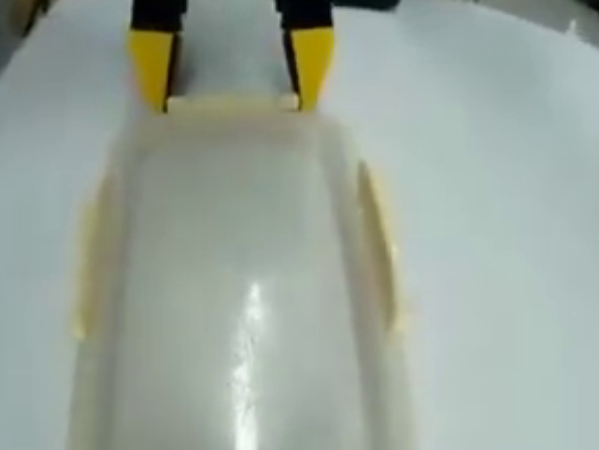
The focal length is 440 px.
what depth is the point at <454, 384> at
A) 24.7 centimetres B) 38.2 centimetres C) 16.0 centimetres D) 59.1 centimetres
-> C
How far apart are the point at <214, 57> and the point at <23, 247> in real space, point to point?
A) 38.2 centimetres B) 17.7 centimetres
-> B
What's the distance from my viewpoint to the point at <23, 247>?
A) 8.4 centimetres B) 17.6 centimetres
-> B
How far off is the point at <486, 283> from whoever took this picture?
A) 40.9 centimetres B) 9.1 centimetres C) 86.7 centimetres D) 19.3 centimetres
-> D
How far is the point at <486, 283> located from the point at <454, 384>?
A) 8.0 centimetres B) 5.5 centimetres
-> B
